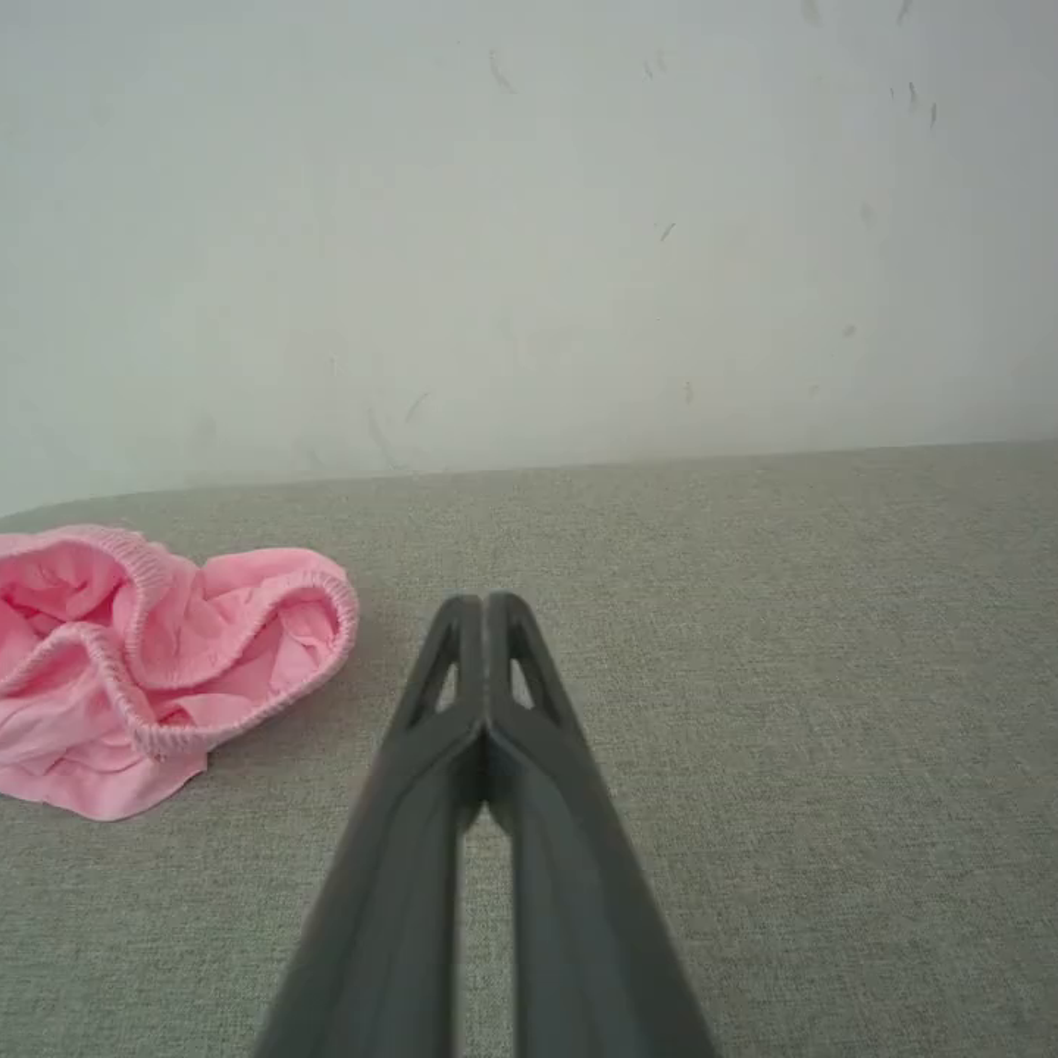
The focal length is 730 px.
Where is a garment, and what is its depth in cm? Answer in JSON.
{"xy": [74, 669], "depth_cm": 25.6}
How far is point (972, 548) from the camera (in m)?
0.364
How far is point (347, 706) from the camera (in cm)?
29.5
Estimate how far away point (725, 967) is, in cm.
20.8
